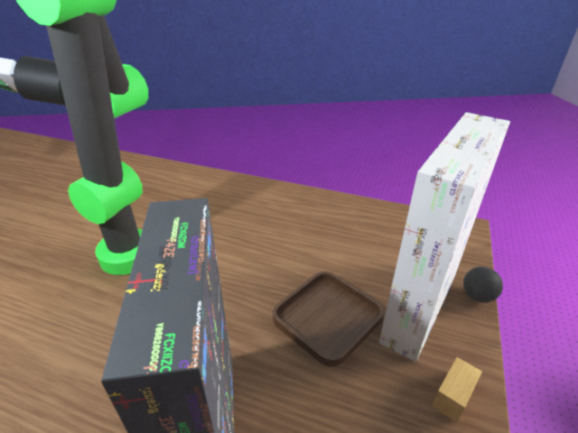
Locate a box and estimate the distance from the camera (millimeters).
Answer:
[439,229], 401 millimeters

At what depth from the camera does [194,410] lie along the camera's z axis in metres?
0.243

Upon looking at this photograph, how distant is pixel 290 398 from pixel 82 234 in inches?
20.82

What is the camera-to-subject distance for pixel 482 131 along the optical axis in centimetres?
46.3

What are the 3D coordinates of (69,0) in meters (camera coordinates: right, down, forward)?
(-0.233, -0.229, 0.402)

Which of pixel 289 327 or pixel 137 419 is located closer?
pixel 137 419

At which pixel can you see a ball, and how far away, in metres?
[482, 284], 0.578 metres

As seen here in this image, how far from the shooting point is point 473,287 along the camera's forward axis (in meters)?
0.585

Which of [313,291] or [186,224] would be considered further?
[313,291]

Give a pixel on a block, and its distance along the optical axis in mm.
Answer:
(456, 389), 454 mm

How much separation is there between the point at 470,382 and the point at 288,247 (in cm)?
36.9

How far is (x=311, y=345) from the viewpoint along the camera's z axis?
20.71 inches

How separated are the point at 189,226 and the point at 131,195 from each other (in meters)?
0.337

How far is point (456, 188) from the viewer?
1.206 feet

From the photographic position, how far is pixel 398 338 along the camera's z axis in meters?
0.519

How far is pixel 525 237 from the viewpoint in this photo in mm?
2019

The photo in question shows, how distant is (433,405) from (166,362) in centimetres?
38.4

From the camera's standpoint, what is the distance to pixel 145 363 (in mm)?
220

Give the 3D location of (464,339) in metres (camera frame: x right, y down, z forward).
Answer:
(0.256, 0.179, 0.552)

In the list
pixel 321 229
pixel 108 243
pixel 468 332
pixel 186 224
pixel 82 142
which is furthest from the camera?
pixel 321 229
